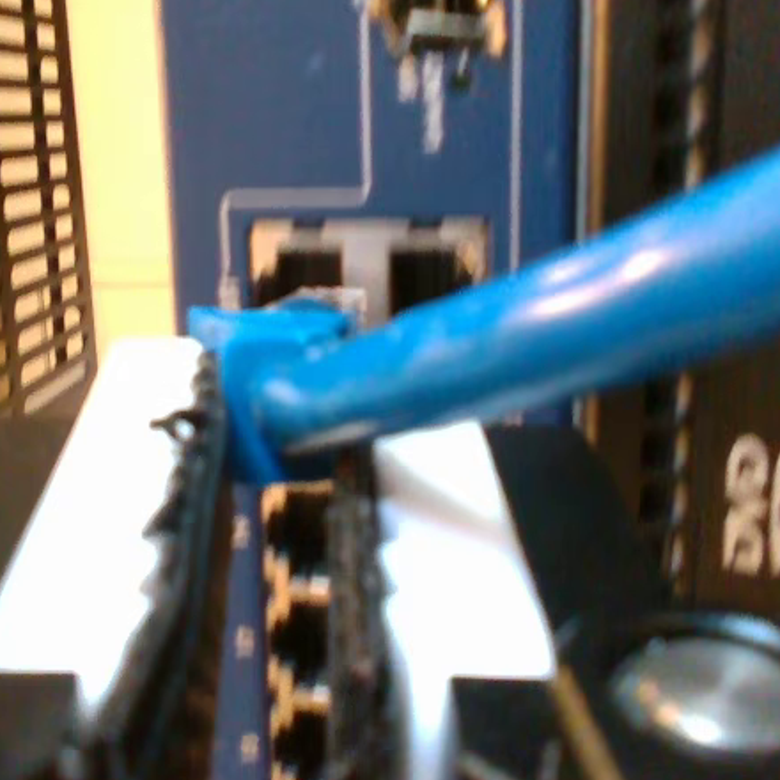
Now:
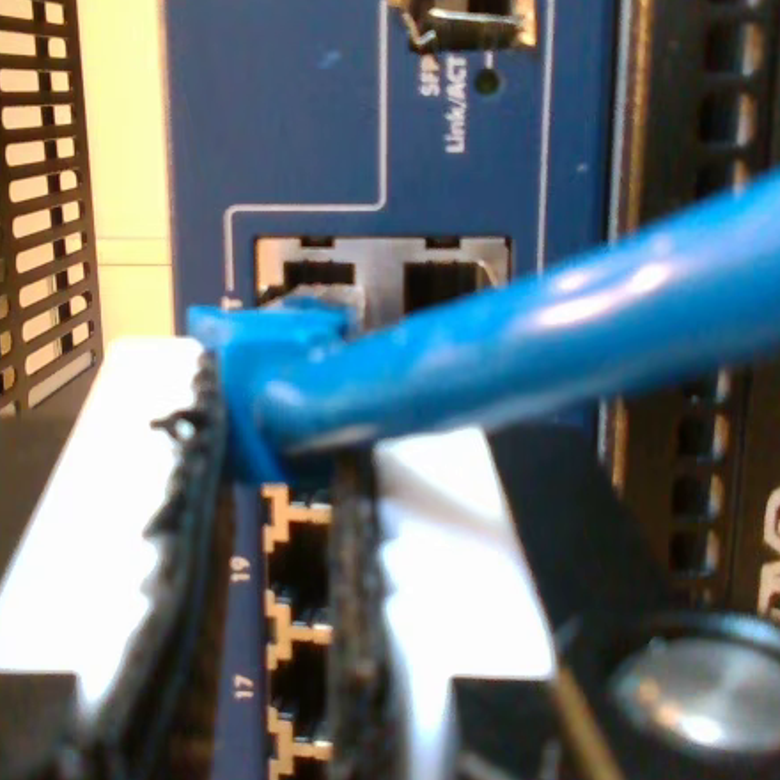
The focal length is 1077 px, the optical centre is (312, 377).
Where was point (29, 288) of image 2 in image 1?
[23, 300]
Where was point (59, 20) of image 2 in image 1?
[51, 42]
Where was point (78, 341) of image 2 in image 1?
[72, 352]
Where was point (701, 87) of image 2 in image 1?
[654, 85]
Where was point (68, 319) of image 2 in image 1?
[61, 332]
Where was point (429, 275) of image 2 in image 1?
[413, 264]
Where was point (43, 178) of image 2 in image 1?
[36, 194]
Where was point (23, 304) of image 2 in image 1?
[18, 316]
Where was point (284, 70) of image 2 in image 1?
[274, 72]
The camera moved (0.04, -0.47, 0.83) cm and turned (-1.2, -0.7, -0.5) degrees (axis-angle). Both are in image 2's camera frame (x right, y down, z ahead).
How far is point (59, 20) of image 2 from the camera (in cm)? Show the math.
Same point in image 1: (51, 42)
Lens distortion: small
Corrected for the turn = (51, 42) rotated by (1.2, 0.7, 0.5) degrees = (66, 16)
Parallax in x = 66 − 59 = 7 px, too small to triangulate
Depth by eye ≈ 48.1 cm
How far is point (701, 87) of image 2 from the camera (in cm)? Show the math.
Same point in image 1: (654, 85)
Lens distortion: small
Corrected for the turn = (654, 85) rotated by (1.2, 0.7, 0.5) degrees = (673, 63)
Parallax in x = 673 − 701 = -28 px
Pixels from centre = 673 − 312 = 361 px
Depth = (focal length × move right − pixels from centre × move ahead) / parallax = (1077 × 0.04 − 361 × 0.83) / (-28) = (43.08 − 299.63) / (-28) = -256.55 / (-28) = 9.2 cm
